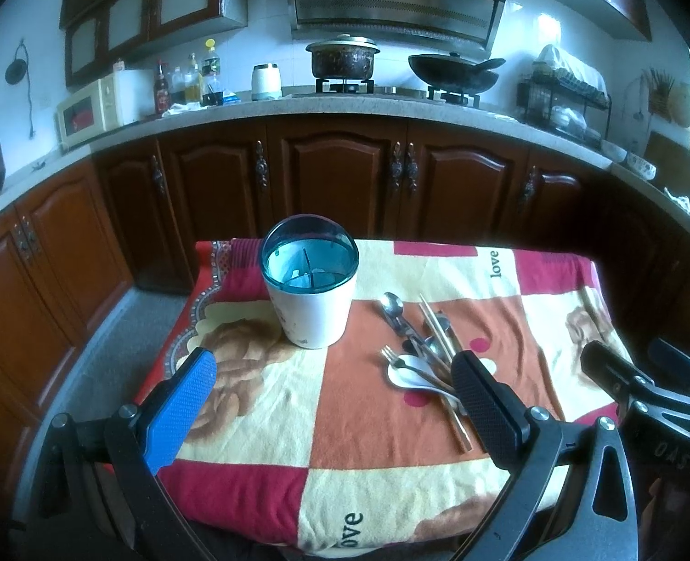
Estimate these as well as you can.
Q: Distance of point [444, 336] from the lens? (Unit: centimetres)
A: about 37.4 cm
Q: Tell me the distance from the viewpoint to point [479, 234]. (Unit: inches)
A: about 33.7 in
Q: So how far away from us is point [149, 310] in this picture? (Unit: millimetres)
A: about 1089 mm
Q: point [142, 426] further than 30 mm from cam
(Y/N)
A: Y
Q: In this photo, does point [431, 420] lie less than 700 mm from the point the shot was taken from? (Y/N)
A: Y
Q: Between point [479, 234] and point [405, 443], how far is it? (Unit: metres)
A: about 0.770 m
